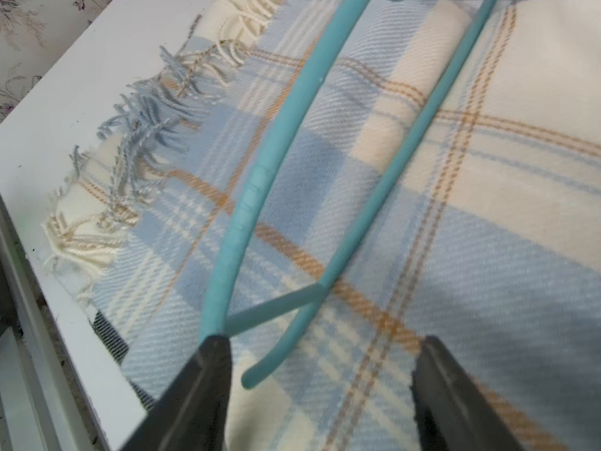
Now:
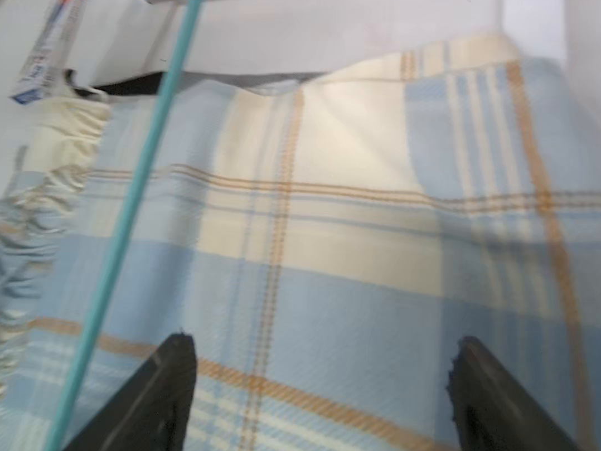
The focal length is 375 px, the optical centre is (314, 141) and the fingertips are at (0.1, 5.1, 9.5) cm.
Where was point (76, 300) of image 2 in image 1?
[214, 165]
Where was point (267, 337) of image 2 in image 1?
[412, 277]
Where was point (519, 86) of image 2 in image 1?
out of view
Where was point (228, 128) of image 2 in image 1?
[416, 35]
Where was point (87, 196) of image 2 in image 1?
[245, 72]
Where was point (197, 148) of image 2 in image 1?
[376, 48]
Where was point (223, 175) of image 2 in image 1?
[402, 83]
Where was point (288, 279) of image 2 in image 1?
[452, 221]
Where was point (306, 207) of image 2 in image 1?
[494, 144]
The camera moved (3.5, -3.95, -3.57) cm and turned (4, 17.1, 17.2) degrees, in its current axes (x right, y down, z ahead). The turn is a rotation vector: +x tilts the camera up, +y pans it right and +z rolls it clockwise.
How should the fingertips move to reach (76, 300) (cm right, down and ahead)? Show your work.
Same point in image 1: (214, 165)
Lens distortion: small, but non-square pixels can throw off triangulation
Depth by eye ≈ 25.2 cm
Right of the camera ≈ -16.1 cm
Down from the camera ≈ 10.0 cm
From the fingertips = (right, down, depth) − fingertips = (-16.1, 10.0, 25.2) − (0.1, 5.1, 9.5) = (-16.2, 4.9, 15.7) cm
Between the fingers? no
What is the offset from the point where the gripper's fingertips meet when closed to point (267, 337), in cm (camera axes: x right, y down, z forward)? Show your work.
Same point in image 1: (412, 277)
Lens distortion: small
Corrected for the turn = (412, 277) rotated by (-4, -17.1, -17.2) degrees = (339, 282)
Shift in x = 339 − 267 = 72 px
Pixels from centre = 339 − 314 = 25 px
Depth = (focal length × move right − pixels from centre × move ahead) / shift = (375 × 3.5 − 25 × (-3.57)) / 72 = (1312.5 − (-89.25)) / 72 = 1401.75 / 72 = 19.5 cm
Right of the camera ≈ -2.4 cm
Down from the camera ≈ 9.4 cm
From the fingertips = (right, down, depth) − fingertips = (-2.4, 9.4, 19.5) − (0.1, 5.1, 9.5) = (-2.5, 4.3, 10.0) cm
Between the fingers? no
